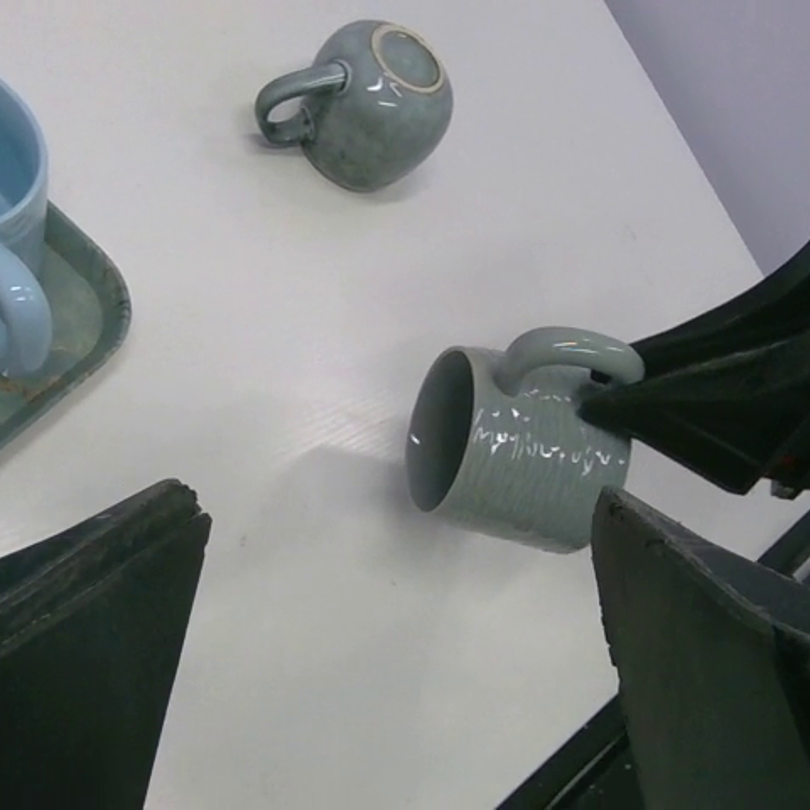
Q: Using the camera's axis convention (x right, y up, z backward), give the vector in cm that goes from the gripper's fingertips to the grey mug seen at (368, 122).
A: (-2.4, 19.4, -29.7)
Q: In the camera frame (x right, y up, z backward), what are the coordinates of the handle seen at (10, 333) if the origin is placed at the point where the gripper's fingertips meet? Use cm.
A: (-15.9, 4.9, -14.5)
